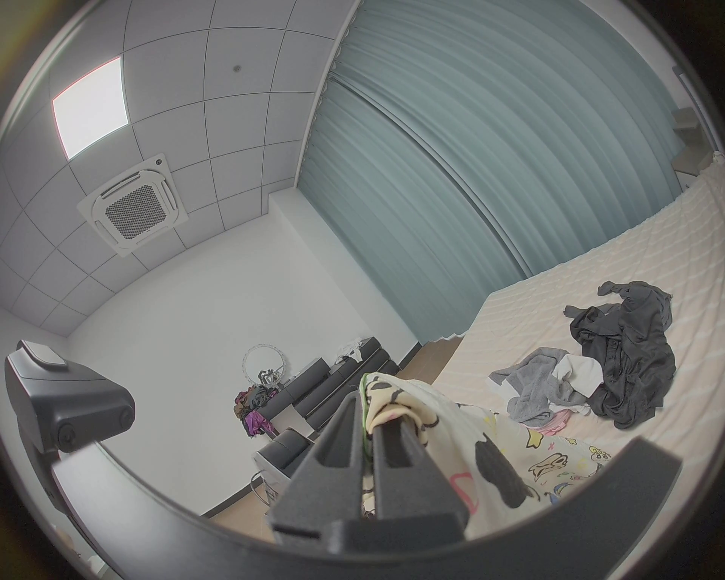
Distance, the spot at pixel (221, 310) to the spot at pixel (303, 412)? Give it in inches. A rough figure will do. 58 inches
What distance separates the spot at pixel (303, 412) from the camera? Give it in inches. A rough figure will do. 66 inches
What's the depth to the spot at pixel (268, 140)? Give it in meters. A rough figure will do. 1.67 meters
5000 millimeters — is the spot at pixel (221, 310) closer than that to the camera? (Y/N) Y
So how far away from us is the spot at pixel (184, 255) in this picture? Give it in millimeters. 2003 millimeters
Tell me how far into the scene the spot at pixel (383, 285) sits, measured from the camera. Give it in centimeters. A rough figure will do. 243 centimeters
